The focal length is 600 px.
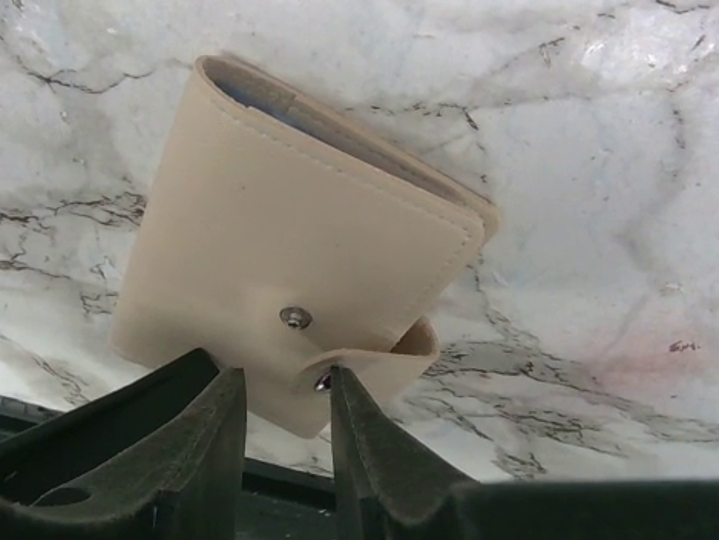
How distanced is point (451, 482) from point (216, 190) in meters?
0.088

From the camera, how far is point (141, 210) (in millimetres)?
167

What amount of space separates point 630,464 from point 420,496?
0.164 m

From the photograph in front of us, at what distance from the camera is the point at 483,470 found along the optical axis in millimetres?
221

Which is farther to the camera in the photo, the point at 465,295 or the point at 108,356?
the point at 108,356

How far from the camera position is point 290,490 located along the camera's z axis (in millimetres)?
263

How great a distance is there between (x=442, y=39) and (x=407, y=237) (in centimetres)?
4.2

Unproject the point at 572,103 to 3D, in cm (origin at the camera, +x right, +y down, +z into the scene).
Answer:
(4.5, -3.5, 13.3)

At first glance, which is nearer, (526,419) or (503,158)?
(503,158)

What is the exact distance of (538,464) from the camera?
21.3 centimetres

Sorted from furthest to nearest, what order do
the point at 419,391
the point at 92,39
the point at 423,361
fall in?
1. the point at 419,391
2. the point at 423,361
3. the point at 92,39

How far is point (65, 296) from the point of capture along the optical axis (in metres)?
0.194

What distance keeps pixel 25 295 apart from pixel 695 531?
21.0 cm

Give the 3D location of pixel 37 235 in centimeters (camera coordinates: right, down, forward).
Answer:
(-9.9, -1.1, 17.8)

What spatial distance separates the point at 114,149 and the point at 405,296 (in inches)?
3.35

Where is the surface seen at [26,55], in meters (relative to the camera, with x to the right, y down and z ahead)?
(-0.081, -0.052, 0.142)

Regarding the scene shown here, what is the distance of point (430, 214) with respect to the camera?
13.6 cm

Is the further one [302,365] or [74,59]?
[302,365]

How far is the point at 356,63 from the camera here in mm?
134

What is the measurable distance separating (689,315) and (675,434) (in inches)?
2.02

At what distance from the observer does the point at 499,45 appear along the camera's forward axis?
0.128 m

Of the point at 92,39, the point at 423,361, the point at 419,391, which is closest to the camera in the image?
the point at 92,39

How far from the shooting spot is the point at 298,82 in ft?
0.452
